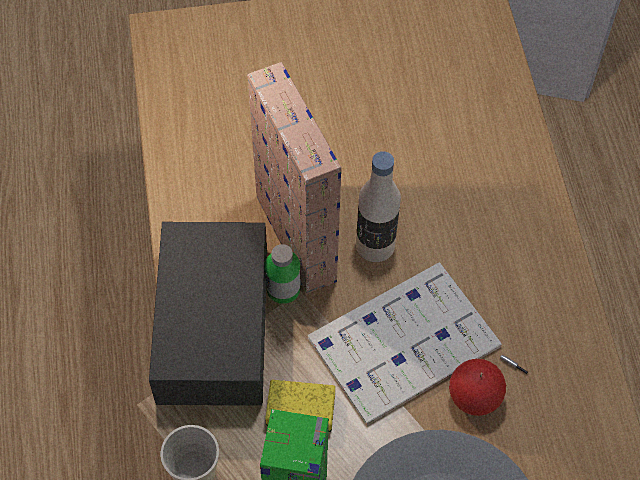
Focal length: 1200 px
estimated 3D distance, the sponge near (x=301, y=399) to the book near (x=403, y=342):
18 cm
the bottle near (x=282, y=274) z distance from camera:
172 cm
the sponge near (x=301, y=399) depth (from camera):
168 cm
front-most of the surface at (x=460, y=38), the book near (x=403, y=342):
the book near (x=403, y=342)
line length the surface at (x=251, y=275) to the bottle near (x=282, y=274):
4 cm
